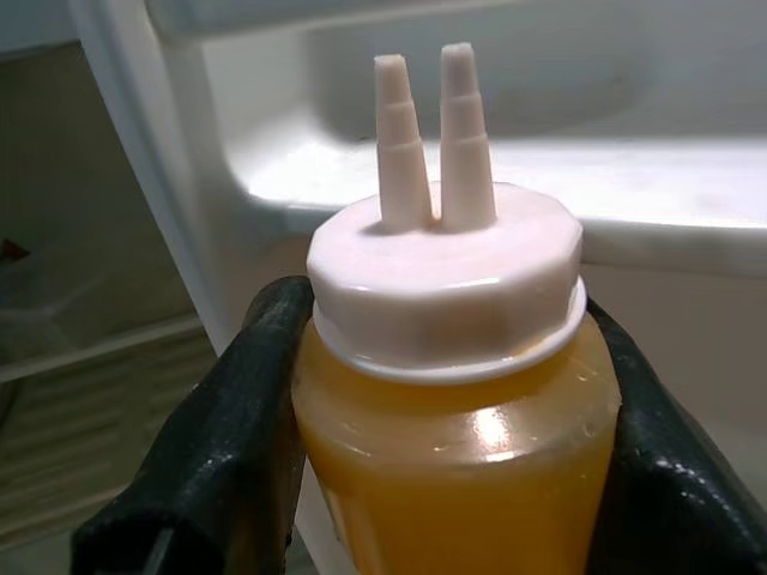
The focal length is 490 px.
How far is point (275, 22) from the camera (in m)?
0.090
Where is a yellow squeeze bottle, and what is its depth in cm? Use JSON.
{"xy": [457, 398], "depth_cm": 5.6}
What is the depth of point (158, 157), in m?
0.103
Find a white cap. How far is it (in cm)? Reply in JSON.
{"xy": [461, 290], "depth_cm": 5.3}
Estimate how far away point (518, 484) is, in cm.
5.2
